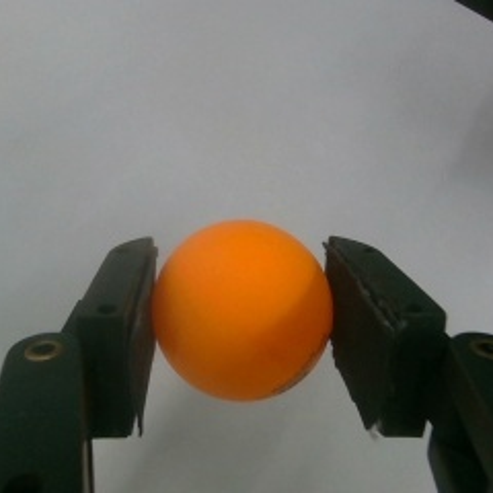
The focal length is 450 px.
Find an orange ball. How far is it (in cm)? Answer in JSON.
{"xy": [241, 294], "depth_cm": 8.2}
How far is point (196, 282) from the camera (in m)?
0.087
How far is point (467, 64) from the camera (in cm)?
32.1
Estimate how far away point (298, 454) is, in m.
0.162
